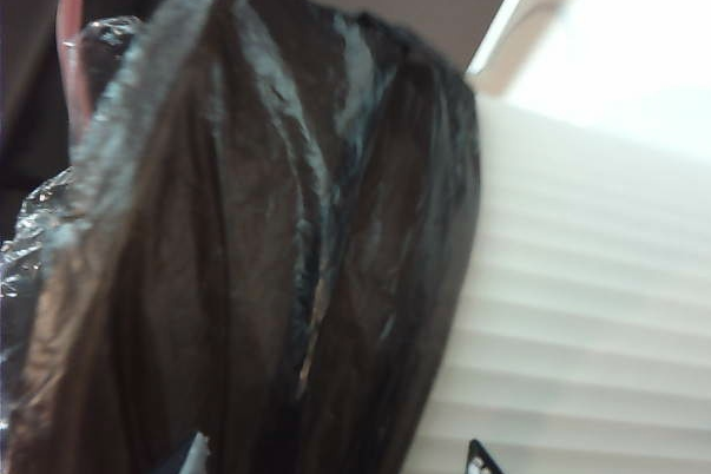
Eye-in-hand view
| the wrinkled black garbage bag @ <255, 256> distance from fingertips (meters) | 0.052 |
